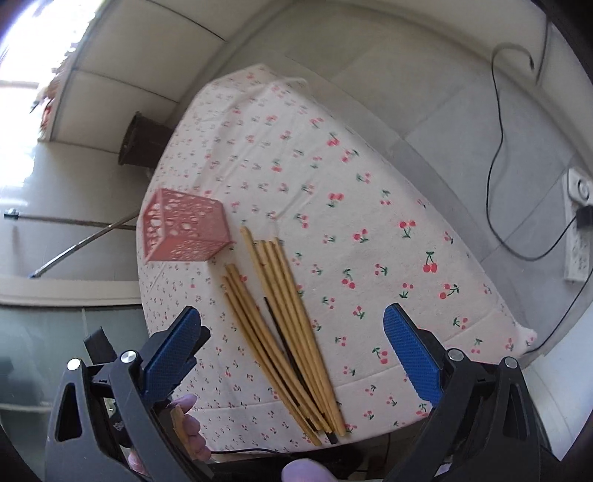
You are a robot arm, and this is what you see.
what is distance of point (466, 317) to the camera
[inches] 5.5
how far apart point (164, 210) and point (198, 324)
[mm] 181
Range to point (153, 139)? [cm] 78.4
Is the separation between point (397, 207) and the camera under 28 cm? yes
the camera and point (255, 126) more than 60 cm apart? no
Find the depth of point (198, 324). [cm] 10.2
